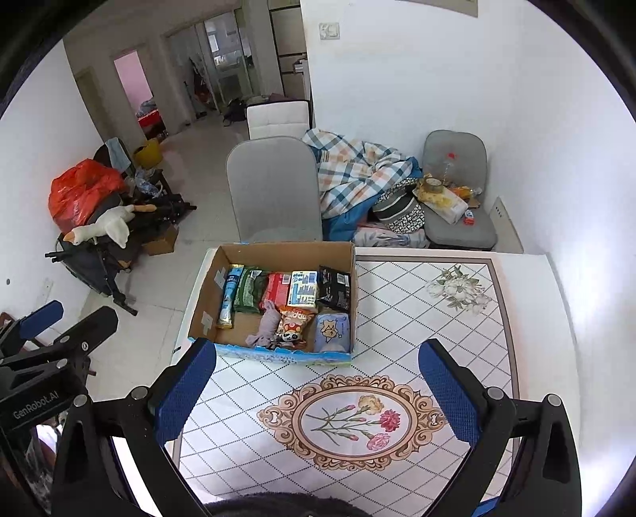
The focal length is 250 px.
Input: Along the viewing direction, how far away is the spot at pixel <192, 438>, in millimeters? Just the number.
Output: 414
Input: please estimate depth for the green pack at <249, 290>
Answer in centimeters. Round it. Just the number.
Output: 56
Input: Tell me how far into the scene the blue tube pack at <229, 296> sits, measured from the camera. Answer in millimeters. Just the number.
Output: 579
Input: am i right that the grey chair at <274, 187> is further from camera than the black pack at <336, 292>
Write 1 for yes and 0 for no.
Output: 1
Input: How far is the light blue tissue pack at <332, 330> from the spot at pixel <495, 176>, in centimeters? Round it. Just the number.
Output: 121
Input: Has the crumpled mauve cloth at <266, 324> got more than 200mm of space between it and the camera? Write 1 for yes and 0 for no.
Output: 1
